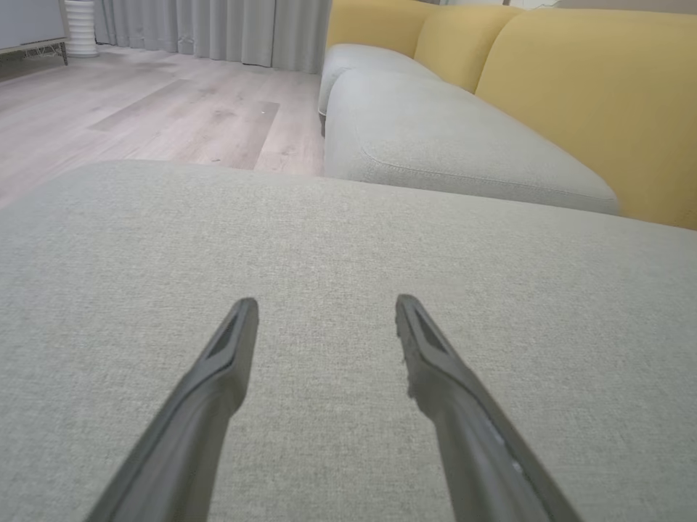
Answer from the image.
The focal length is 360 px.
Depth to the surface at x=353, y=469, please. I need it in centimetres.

About 16.4 cm

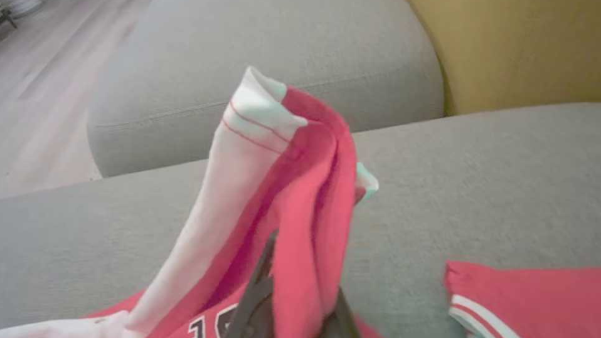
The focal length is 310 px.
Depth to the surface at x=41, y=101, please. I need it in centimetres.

About 138.9 cm

